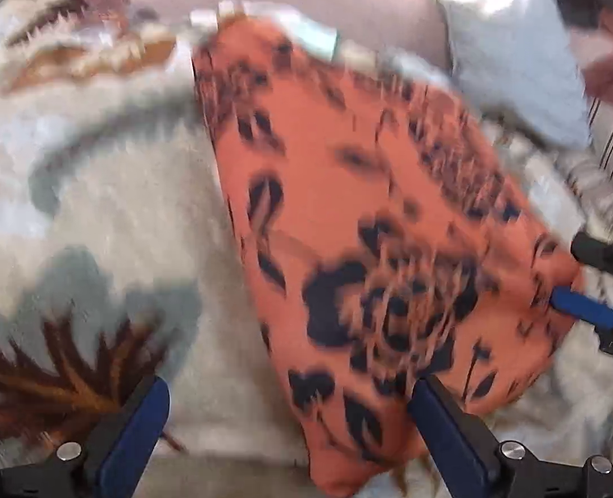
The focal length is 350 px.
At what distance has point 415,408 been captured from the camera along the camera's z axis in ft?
0.336

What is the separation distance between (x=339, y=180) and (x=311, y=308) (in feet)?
0.191

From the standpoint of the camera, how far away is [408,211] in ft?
0.506

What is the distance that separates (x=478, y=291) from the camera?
0.485 feet

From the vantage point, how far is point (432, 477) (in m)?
0.127

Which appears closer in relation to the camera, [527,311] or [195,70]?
[527,311]

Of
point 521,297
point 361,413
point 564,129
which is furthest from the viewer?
point 564,129

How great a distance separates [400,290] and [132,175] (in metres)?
0.146

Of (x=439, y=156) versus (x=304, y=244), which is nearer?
(x=304, y=244)

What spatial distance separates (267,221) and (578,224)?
51.4 cm

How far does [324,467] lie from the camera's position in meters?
0.102

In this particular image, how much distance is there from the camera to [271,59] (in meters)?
0.187

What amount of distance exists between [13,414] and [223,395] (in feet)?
0.279

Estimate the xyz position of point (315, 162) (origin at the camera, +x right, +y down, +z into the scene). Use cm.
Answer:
(0.4, -3.8, 14.8)

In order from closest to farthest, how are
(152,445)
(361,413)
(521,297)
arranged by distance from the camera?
1. (152,445)
2. (361,413)
3. (521,297)

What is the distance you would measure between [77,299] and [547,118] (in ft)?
1.904

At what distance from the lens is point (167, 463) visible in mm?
95

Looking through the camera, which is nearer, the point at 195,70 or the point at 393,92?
the point at 195,70

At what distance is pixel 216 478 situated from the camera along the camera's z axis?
98mm

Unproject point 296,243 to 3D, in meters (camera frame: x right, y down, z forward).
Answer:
(-0.004, -0.002, 0.129)

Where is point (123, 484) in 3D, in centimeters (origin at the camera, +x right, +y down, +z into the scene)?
(-4.4, 5.5, 6.0)

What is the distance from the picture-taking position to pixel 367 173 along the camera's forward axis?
0.156 meters

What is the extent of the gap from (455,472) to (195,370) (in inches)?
3.91
